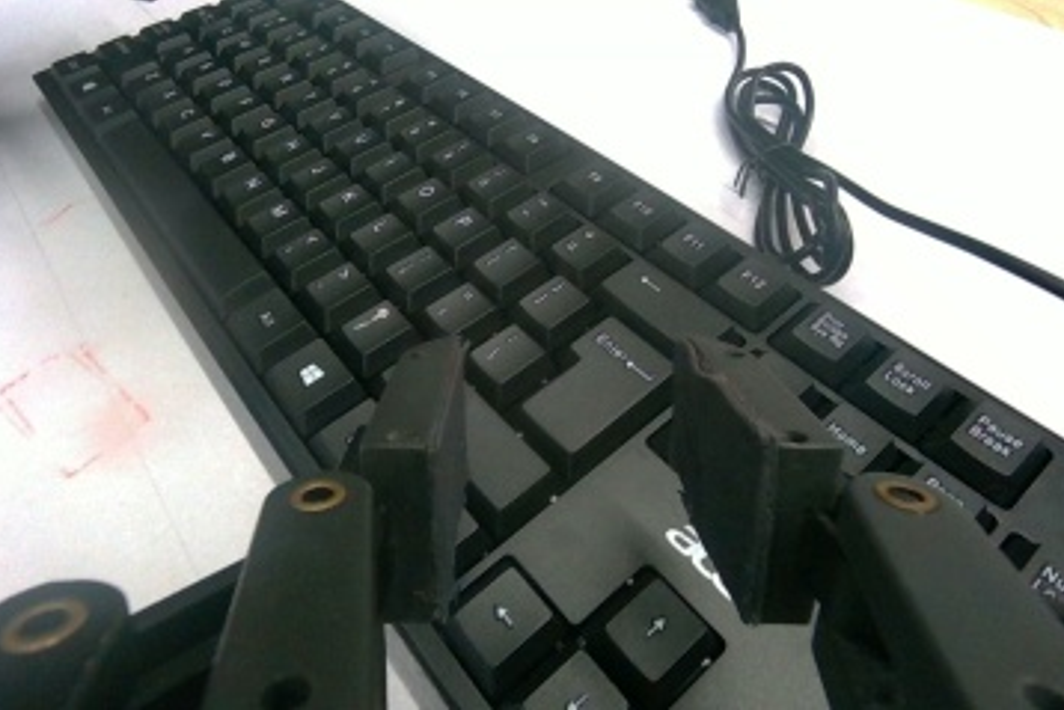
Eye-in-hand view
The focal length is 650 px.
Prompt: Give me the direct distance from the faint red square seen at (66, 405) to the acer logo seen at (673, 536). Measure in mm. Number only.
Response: 162

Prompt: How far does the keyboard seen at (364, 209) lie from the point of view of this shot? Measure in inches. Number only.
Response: 7.4

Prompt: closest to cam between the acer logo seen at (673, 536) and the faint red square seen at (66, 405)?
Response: acer logo

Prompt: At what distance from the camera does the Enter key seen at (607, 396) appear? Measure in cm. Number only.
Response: 14.2

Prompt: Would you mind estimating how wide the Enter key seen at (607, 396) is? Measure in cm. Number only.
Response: 2.0

